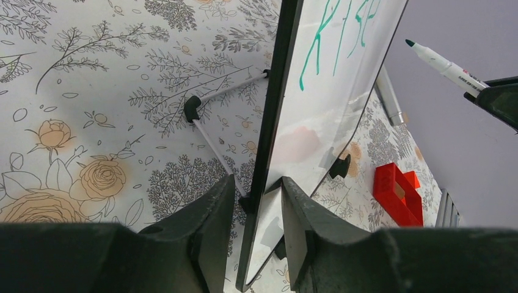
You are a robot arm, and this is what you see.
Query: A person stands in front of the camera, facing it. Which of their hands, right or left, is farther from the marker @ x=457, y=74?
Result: Right.
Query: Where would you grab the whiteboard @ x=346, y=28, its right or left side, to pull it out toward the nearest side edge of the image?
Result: Right.
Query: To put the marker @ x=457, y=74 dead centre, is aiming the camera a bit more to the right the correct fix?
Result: Yes.
